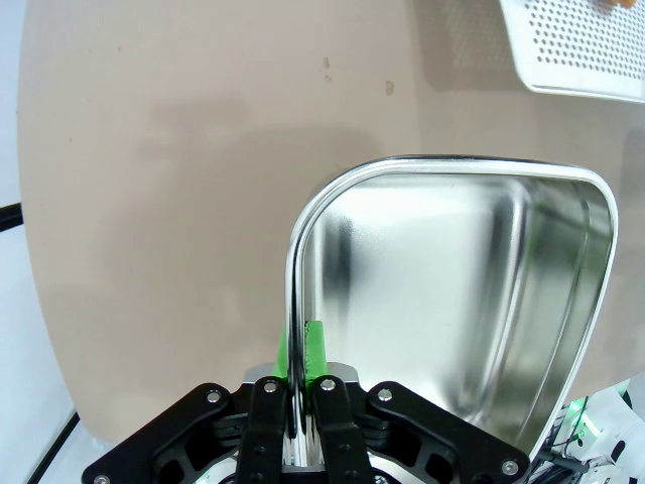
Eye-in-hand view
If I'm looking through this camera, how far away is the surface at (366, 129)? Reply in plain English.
That's 30.7 centimeters.
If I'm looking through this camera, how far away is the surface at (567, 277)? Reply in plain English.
That's 17.4 centimeters.
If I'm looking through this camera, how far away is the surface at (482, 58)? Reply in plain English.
That's 29.6 centimeters.
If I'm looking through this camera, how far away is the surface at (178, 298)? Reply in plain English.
That's 33.5 centimeters.
